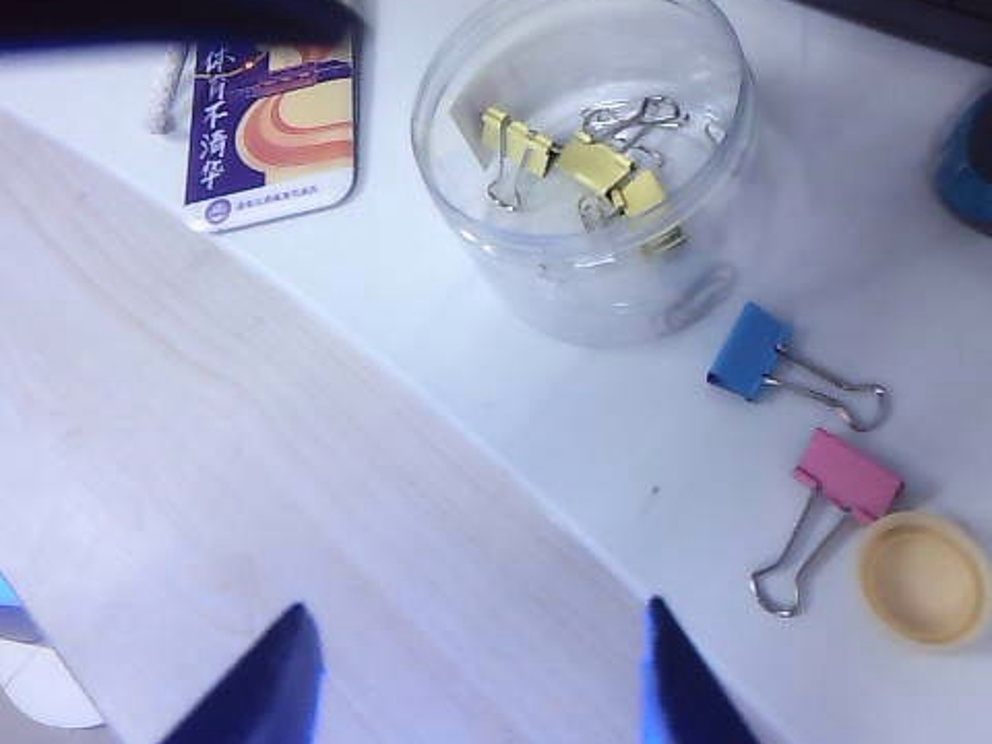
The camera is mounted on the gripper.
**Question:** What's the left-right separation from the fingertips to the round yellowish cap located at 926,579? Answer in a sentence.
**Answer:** To line the gripper up with the round yellowish cap located at 926,579, it needs to move 9.6 centimeters right.

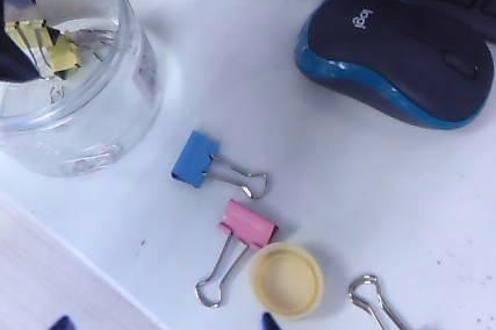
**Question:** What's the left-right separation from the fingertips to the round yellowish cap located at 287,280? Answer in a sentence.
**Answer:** To line the gripper up with the round yellowish cap located at 287,280, it needs to move 3.7 centimeters right.

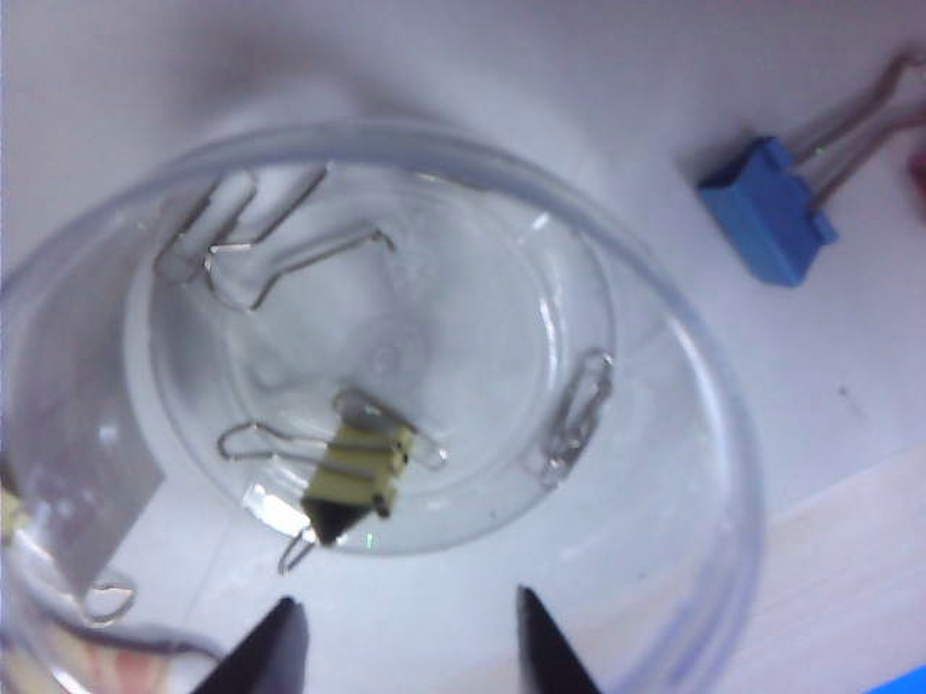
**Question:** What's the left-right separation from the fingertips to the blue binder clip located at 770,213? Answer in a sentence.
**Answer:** To line the gripper up with the blue binder clip located at 770,213, it needs to move 6.6 centimeters right.

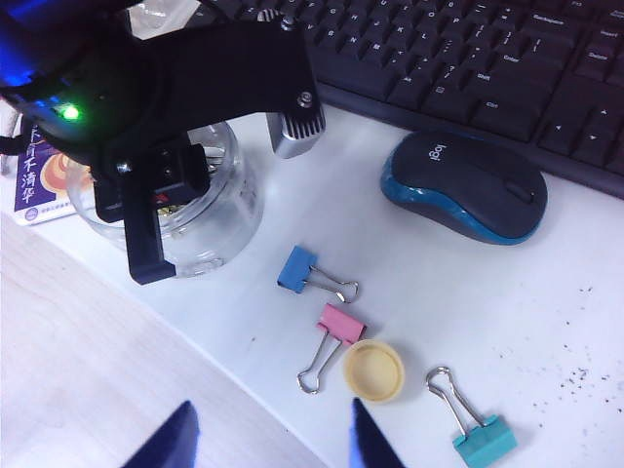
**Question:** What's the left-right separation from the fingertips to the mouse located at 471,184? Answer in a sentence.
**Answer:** To line the gripper up with the mouse located at 471,184, it needs to move 9.2 centimeters right.

